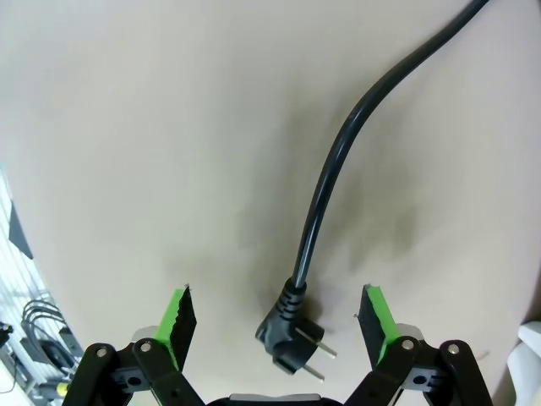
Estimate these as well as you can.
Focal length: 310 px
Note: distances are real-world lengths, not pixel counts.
Question: Can you estimate how far the spot at (x=280, y=236) is from the spot at (x=355, y=326)?
Answer: ~83 millimeters

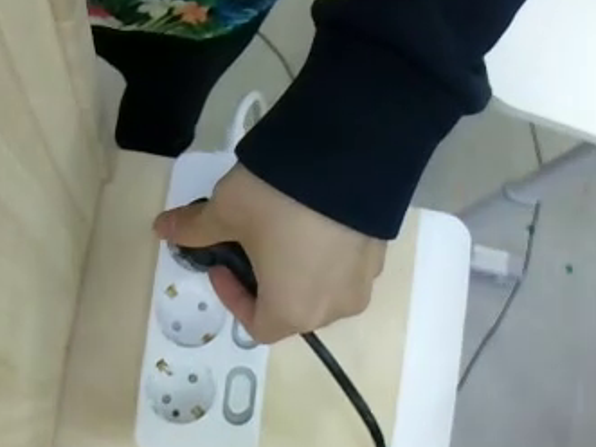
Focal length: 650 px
Question: Can you estimate how far the spot at (x=476, y=410) is from the spot at (x=38, y=173)?
Answer: ~1310 millimeters

